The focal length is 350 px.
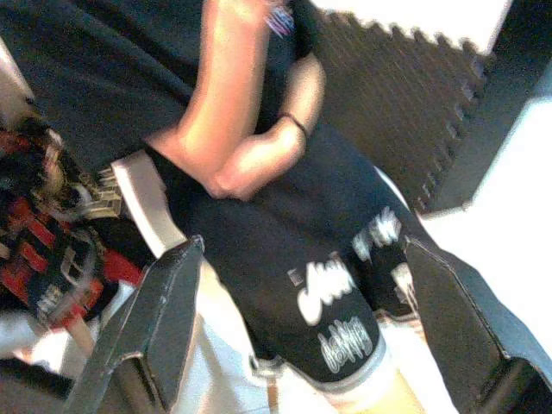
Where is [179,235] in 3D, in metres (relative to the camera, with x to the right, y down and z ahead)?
(-0.177, 0.061, 0.645)

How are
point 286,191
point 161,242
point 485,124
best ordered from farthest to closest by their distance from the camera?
1. point 485,124
2. point 161,242
3. point 286,191

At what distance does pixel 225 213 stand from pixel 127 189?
24.3 cm

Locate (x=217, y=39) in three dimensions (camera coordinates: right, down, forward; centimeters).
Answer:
(-5.2, -14.7, 31.3)

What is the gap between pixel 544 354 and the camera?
63mm

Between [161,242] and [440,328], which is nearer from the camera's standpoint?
[440,328]

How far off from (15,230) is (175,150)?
0.37 meters

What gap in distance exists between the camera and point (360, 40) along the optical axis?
2.963 feet

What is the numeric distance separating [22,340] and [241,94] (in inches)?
21.69

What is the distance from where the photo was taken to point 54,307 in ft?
1.81

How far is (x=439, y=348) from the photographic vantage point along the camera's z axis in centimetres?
8.9

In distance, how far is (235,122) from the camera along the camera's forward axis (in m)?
0.39

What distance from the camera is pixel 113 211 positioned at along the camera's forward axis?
24.07 inches

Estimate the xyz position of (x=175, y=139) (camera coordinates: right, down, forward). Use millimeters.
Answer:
(-117, -74, 409)

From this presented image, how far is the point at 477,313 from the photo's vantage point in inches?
2.91

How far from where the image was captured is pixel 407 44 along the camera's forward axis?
32.44 inches

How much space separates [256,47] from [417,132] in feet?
2.34

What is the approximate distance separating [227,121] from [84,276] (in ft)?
1.25

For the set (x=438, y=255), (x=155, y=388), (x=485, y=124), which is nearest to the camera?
(x=155, y=388)

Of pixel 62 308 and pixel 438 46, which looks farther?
pixel 438 46

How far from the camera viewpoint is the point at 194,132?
395 millimetres

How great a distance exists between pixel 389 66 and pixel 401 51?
4.7 centimetres

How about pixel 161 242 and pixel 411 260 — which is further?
pixel 161 242
